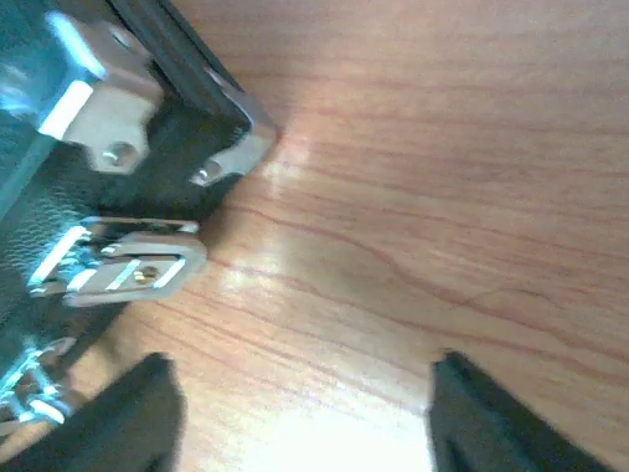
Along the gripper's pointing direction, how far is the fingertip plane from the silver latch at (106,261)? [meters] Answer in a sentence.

Along the gripper's pointing direction, the silver latch at (106,261) lies ahead of the fingertips by 0.020m.

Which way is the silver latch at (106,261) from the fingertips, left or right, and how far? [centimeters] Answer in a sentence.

The left/right displacement of the silver latch at (106,261) relative to the tool tip is 4.4cm to the left.

